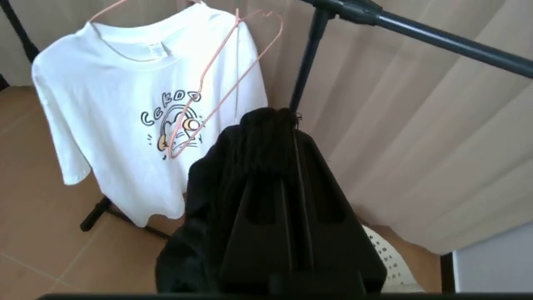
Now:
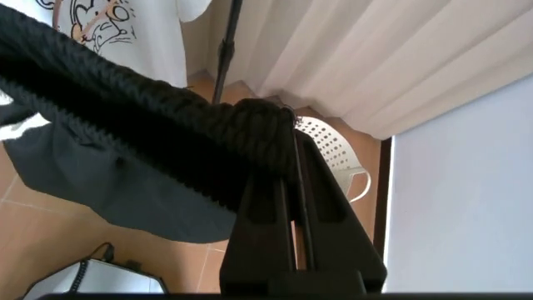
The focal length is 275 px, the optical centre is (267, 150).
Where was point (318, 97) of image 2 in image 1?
[364, 204]
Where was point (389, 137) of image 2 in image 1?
[449, 253]
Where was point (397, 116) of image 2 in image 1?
[454, 228]
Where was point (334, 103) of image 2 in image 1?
[381, 210]
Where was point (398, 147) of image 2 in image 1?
[461, 265]
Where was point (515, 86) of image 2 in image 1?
out of view
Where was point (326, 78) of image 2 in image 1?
[370, 185]
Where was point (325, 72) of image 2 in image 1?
[369, 179]
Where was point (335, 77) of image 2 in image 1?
[380, 184]
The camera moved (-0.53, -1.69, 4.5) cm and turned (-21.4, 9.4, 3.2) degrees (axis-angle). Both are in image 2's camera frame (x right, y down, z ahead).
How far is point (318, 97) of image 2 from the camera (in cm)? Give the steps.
Same point in image 1: (364, 204)
Lens distortion: small
With the camera's turn undone = (364, 204) rotated by (21.4, -9.4, -3.2) degrees = (315, 96)
Shift in x = 315 - 318 = -3 px, too small to triangulate
Depth by eye ≈ 138.1 cm
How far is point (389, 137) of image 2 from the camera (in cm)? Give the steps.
Same point in image 1: (449, 253)
Lens distortion: small
With the camera's turn undone = (449, 253) rotated by (21.4, -9.4, -3.2) degrees = (384, 134)
Shift in x = 384 - 389 = -5 px, too small to triangulate
Depth by eye ≈ 157.6 cm
